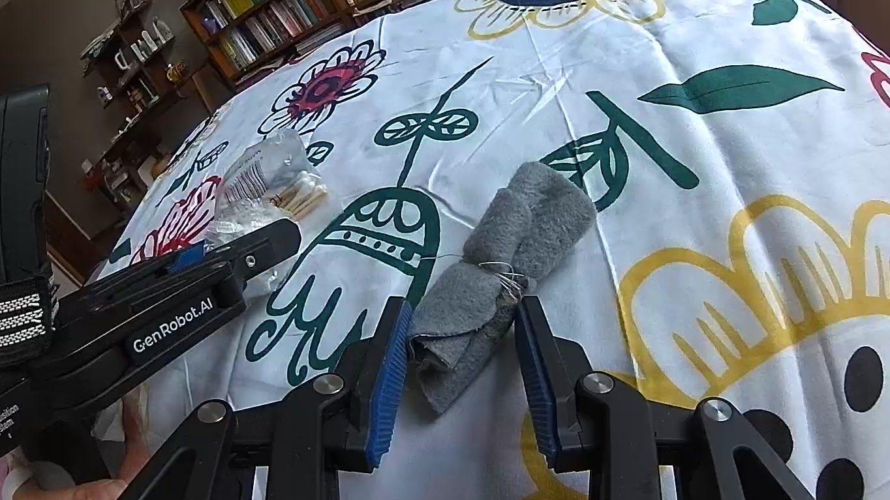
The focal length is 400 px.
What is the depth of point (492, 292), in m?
0.120
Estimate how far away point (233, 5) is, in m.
1.621
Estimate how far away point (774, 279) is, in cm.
10.1
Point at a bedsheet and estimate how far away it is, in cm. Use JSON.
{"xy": [784, 251], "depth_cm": 10.3}
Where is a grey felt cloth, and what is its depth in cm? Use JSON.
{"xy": [534, 218], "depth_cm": 13.1}
